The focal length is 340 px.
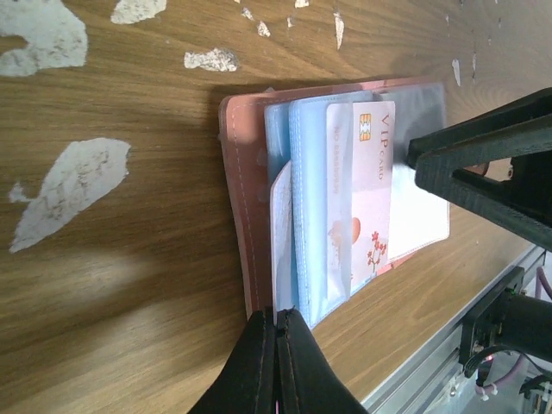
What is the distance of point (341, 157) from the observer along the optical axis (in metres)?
0.14

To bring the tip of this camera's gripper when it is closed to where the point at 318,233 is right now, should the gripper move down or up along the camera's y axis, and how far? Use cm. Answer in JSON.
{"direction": "up", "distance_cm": 2.5}

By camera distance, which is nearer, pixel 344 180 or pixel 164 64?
pixel 164 64

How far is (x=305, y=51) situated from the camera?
0.445 feet

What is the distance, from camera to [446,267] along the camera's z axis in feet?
0.92

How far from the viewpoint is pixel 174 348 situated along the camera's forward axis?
0.12 m

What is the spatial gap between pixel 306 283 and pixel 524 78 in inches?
14.91

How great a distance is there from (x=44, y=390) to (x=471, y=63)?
31.0cm

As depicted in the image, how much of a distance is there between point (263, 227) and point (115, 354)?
0.06 m

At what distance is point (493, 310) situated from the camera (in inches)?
14.69

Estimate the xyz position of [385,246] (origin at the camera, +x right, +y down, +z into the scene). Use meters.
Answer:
(0.059, 0.019, 0.179)

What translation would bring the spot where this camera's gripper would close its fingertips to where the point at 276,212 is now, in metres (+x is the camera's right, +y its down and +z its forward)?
(0.000, -0.034, 0.019)

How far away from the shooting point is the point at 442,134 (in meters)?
0.17

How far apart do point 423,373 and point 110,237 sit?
283 mm

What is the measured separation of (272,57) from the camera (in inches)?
4.91

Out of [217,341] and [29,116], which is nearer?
[29,116]

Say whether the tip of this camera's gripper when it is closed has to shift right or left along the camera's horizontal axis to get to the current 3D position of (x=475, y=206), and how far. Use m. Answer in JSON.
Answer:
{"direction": "right", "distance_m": 0.090}

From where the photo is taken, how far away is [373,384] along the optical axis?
22.0 centimetres

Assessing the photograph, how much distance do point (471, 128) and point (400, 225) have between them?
0.200 feet

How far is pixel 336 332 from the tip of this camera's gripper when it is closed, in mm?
98

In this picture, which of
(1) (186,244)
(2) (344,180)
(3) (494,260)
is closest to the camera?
(1) (186,244)

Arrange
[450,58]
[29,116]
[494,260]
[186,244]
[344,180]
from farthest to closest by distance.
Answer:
[494,260]
[450,58]
[344,180]
[186,244]
[29,116]

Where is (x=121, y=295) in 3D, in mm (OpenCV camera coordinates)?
(-45, 25, 99)

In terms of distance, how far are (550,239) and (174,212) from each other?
0.15 metres

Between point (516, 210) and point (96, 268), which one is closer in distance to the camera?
point (96, 268)

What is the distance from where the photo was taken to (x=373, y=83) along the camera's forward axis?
167mm

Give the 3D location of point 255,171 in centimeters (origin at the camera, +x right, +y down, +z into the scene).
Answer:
(-0.7, -1.4, 11.9)
